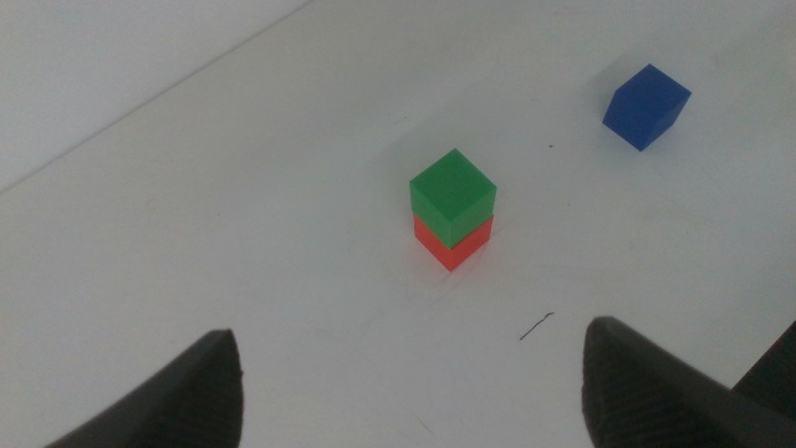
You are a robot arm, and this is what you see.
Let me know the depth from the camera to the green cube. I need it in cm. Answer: The green cube sits about 42.7 cm away.
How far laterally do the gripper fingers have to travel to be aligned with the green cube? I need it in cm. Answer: I'd say 3.8 cm right.
